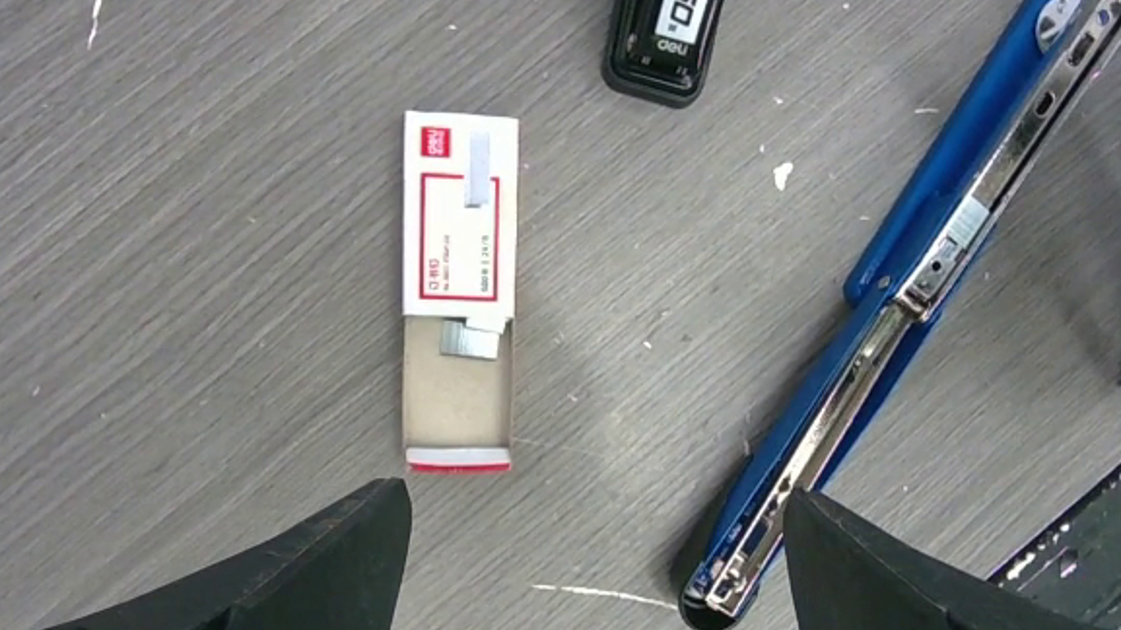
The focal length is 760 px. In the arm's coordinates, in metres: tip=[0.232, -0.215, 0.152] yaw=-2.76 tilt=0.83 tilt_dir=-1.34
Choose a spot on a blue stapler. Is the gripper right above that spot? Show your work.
Blue stapler: pixel (1063, 34)
Where the gripper would land: (534, 430)
Gap right in the picture ~ 0.194 m
Gap up in the picture ~ 0.152 m
Picture right, in the arm's axes = (cos(yaw), sin(yaw)) = (cos(-2.76), sin(-2.76)) = (-0.928, -0.372)
Picture up, in the arm's axes = (-sin(yaw), cos(yaw)) = (0.372, -0.928)
Move = gap right * picture right + gap up * picture up = 0.194 * (-0.928, -0.372) + 0.152 * (0.372, -0.928) = (-0.123, -0.213) m
Target = tip + move = (0.232, -0.215) + (-0.123, -0.213) = (0.109, -0.428) m
Length of the move = sqrt((-0.123)**2 + (-0.213)**2) = 0.246 m
Lined up (within 0.02 m)? 0.246 >= 0.02, so no
